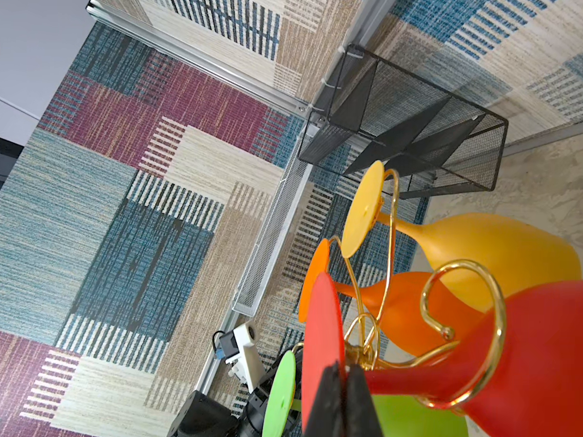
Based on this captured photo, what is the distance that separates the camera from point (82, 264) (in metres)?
0.804

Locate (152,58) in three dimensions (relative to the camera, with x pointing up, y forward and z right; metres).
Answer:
(0.375, 0.840, -0.336)

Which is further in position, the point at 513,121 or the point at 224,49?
the point at 224,49

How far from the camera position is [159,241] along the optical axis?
32.54 inches

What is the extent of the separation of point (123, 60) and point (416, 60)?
2.292ft

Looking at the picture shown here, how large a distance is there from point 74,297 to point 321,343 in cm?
84.8

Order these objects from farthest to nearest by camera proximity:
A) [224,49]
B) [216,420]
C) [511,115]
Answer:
1. [224,49]
2. [511,115]
3. [216,420]

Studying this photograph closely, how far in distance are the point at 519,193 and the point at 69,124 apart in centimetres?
96.6

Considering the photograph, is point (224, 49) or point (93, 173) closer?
point (224, 49)

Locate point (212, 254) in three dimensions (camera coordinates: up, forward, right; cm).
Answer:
(-8.1, 84.2, -18.8)

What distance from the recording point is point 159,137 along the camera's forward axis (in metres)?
0.834

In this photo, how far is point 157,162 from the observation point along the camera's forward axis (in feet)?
2.731

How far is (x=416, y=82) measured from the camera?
57.3 centimetres

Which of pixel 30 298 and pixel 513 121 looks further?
pixel 30 298

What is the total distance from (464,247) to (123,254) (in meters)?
0.780

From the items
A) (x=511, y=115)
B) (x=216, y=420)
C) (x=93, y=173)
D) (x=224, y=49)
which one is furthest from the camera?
(x=93, y=173)

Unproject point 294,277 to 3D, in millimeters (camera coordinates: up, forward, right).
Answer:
(-144, 866, 15)

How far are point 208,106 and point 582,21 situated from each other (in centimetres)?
76.7

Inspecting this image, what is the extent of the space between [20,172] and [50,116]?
13.0 centimetres

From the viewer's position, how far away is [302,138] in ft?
2.788

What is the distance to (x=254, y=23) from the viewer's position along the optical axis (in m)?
0.605

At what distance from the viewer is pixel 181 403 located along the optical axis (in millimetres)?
822

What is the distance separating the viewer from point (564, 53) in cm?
37.3
